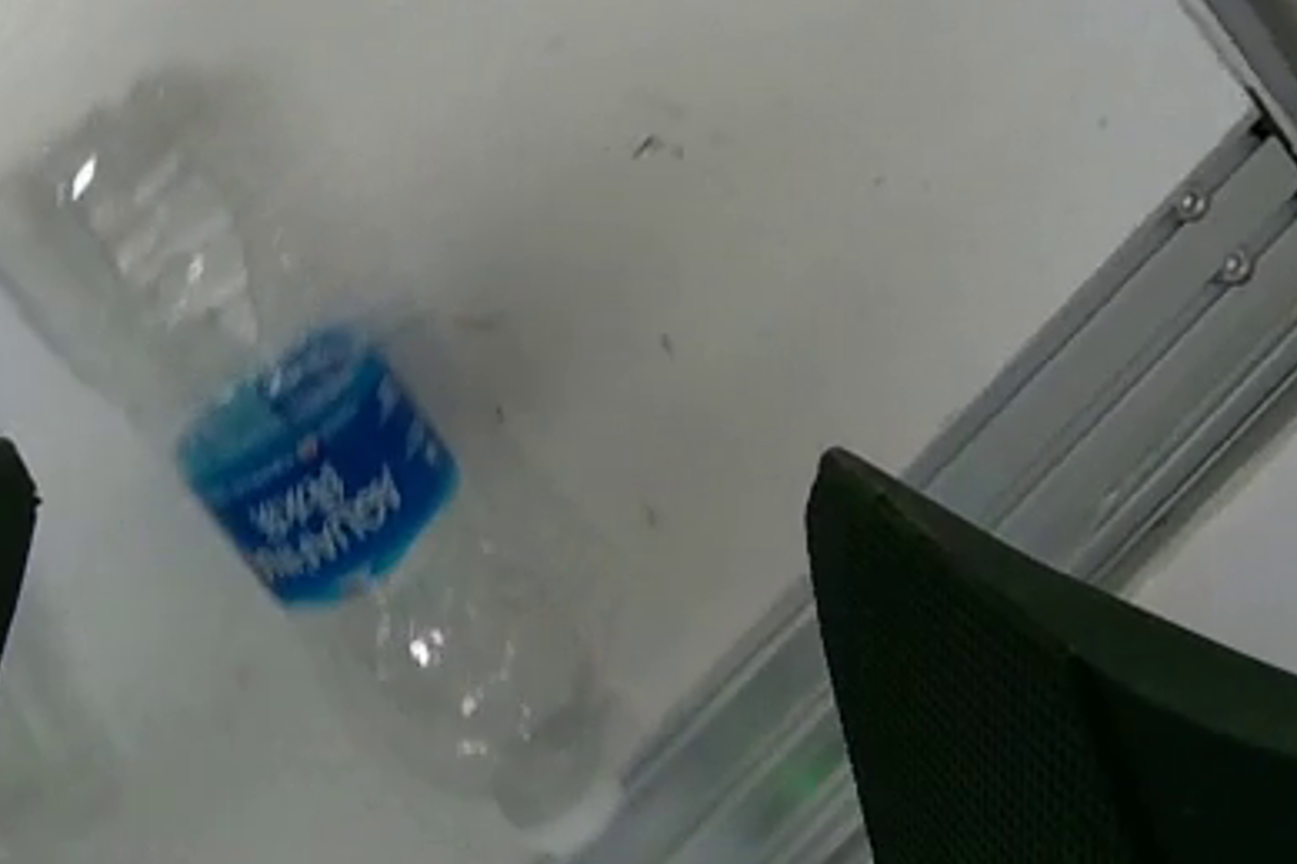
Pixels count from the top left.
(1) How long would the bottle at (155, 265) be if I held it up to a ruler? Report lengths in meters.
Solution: 0.245 metres
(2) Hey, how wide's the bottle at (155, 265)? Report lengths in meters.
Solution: 0.053 metres
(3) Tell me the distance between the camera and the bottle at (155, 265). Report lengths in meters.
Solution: 0.335 metres
